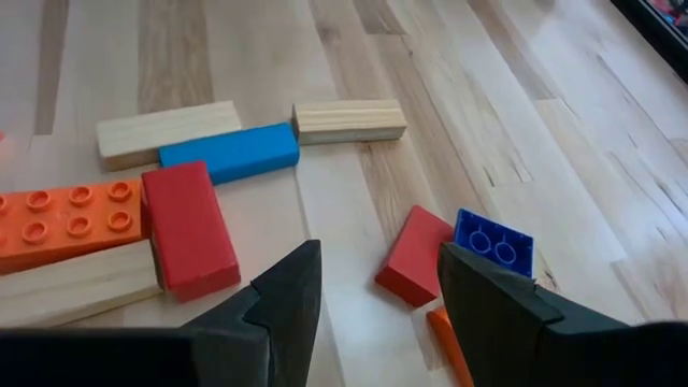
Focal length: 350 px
Would sliding the orange block seen at (62, 224) a little leftward in the image bring it nearer to the blue block seen at (242, 154)? Answer: No
If this image were a map with north pointing down, which of the red block seen at (199, 264) or the blue block seen at (242, 154) would lie further north? Answer: The red block
If this photo were rotated 360 degrees, which side would the red block seen at (199, 264) be on, left or right? Answer: Left
To pass between the orange block seen at (62, 224) and the red block seen at (199, 264) without going around either, which side of the orange block seen at (62, 224) should the fingers skim past, right or left? Answer: Right
